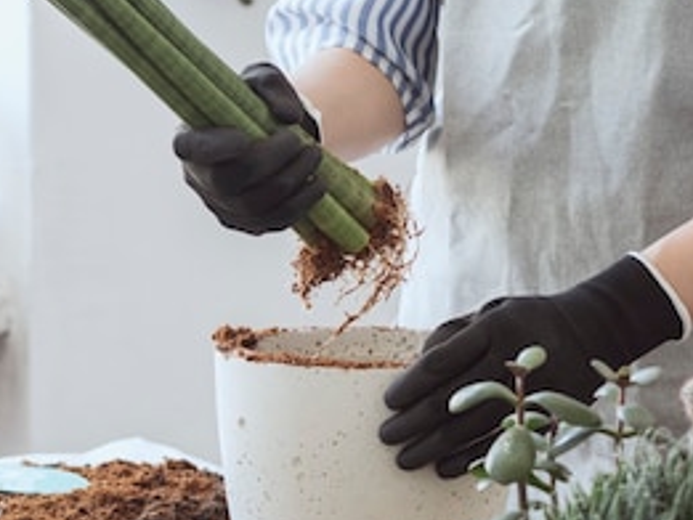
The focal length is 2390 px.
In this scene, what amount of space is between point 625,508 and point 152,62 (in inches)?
21.2

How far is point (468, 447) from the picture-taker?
1647 millimetres

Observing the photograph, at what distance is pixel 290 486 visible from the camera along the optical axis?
1678 mm

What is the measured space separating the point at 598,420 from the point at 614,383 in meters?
0.07

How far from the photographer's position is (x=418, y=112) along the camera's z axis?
2356 mm

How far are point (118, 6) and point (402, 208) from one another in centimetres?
36

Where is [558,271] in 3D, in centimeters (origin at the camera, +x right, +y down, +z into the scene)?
(19, 1, 218)

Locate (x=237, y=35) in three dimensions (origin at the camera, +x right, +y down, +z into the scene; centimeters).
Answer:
(-16, -33, 352)

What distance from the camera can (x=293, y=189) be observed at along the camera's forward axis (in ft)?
6.04

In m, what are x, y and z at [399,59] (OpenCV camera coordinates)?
(0.05, -0.19, 2.28)

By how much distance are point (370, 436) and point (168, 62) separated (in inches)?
12.0

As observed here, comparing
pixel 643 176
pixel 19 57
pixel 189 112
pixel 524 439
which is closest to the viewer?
pixel 524 439

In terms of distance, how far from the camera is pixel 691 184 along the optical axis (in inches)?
84.6

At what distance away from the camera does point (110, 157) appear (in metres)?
3.40

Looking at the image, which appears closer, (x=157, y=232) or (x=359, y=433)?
(x=359, y=433)

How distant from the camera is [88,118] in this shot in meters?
3.37

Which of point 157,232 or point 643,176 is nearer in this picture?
point 643,176

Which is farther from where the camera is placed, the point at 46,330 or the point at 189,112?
the point at 46,330

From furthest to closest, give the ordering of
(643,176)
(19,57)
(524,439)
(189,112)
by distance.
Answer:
(19,57) > (643,176) > (189,112) > (524,439)

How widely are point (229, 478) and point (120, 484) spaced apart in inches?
13.0

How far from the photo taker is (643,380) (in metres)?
1.46

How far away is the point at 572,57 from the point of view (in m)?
2.17

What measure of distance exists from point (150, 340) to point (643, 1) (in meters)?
1.51
